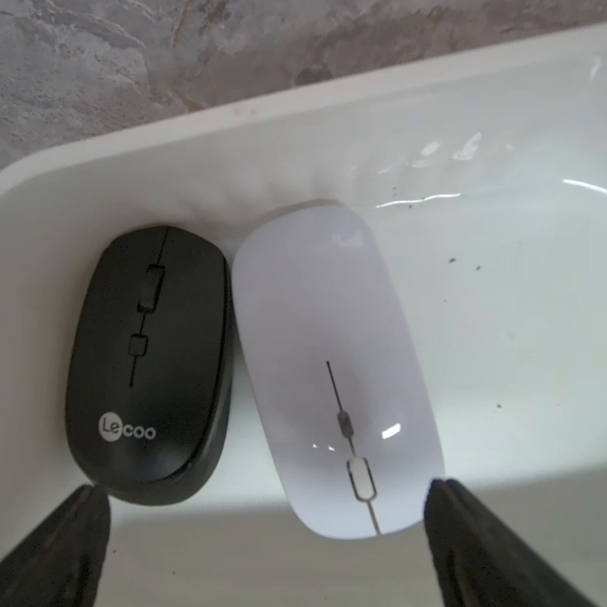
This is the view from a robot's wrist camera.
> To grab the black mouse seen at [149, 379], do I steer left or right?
Left, that's it.
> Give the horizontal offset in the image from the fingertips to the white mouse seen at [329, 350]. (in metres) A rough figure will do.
0.02 m to the right, roughly.
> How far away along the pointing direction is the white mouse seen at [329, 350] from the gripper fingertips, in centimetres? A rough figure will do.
4 cm in the pointing direction.
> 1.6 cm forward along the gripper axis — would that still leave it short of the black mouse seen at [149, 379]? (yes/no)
Yes
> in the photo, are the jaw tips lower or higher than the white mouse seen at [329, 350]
The jaw tips are lower in the photo.
